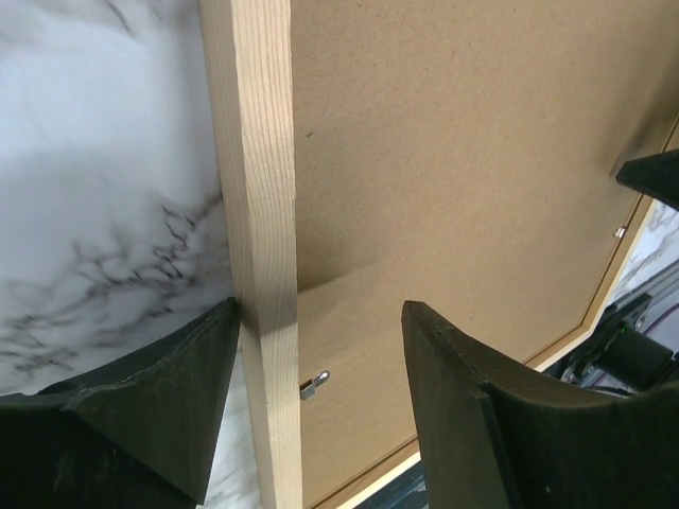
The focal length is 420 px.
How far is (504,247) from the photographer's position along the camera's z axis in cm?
23.7

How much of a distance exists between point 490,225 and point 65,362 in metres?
0.193

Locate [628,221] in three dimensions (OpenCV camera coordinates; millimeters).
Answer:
(232, -31, 333)

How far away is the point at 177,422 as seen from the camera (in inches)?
3.58

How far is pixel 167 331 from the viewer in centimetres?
14.0

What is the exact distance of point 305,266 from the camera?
0.515ft

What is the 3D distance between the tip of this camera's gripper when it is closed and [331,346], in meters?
0.046

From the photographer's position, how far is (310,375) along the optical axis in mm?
192

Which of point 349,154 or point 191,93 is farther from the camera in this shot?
point 349,154

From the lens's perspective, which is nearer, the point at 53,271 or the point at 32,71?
the point at 32,71

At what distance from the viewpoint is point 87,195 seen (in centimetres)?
10.6

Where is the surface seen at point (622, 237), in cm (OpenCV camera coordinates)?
(23.1, -1.9, 33.9)

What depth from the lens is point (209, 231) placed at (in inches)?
5.18

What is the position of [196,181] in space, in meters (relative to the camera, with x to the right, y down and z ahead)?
(-0.043, -0.023, 0.121)

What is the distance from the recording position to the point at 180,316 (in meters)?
0.141

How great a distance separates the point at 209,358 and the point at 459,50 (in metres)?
0.134

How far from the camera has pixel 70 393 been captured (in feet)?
0.217

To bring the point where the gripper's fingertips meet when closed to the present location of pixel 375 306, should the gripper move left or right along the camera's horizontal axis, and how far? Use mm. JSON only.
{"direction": "right", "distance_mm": 22}

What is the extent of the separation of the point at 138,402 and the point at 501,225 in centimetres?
19.9

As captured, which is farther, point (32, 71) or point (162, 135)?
point (162, 135)

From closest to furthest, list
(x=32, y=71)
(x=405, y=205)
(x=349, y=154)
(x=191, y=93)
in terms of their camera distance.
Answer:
1. (x=32, y=71)
2. (x=191, y=93)
3. (x=349, y=154)
4. (x=405, y=205)

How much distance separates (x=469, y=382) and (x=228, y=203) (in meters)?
0.085

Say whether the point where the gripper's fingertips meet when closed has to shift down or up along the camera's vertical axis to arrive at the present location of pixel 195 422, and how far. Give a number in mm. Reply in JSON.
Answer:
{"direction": "down", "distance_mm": 22}

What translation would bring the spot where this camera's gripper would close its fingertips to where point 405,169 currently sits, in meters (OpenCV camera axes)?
(0.031, -0.054, 0.013)

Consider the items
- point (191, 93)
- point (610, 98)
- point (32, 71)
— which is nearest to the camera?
point (32, 71)

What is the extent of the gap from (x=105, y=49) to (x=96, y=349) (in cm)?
8.6

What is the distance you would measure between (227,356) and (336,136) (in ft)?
0.261
